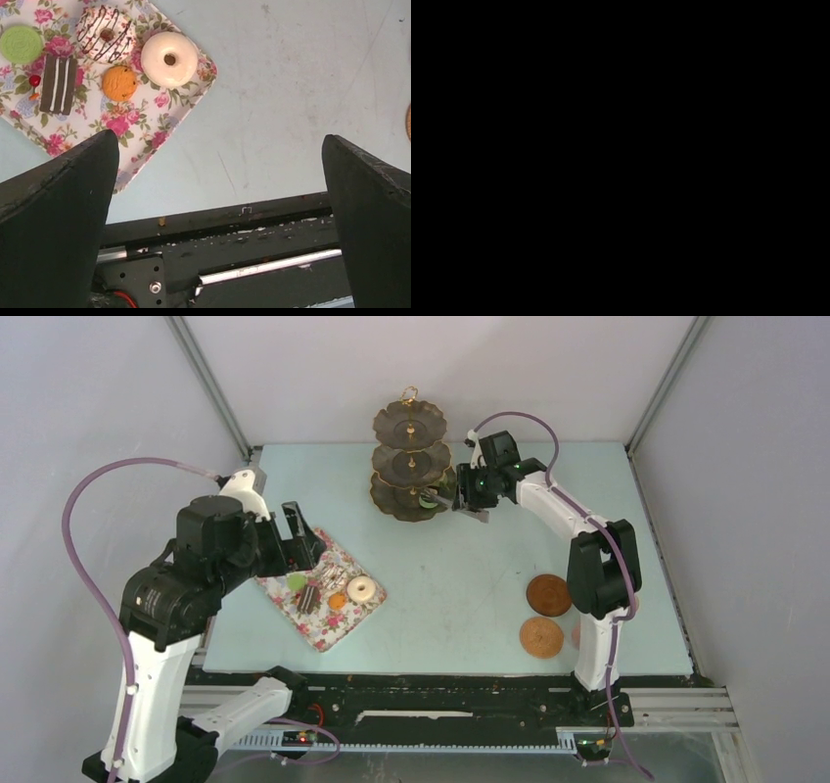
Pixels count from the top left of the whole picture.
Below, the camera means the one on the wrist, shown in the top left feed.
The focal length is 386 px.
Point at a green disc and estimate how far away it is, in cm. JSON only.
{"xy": [20, 44], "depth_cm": 43.7}
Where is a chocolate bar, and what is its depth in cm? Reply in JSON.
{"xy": [57, 83], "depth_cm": 42.8}
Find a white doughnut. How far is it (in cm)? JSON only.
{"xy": [168, 58], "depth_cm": 48.2}
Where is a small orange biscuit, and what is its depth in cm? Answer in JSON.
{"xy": [119, 82], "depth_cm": 46.7}
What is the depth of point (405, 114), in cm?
60.7
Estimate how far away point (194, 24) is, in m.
0.51
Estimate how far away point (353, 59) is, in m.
0.58
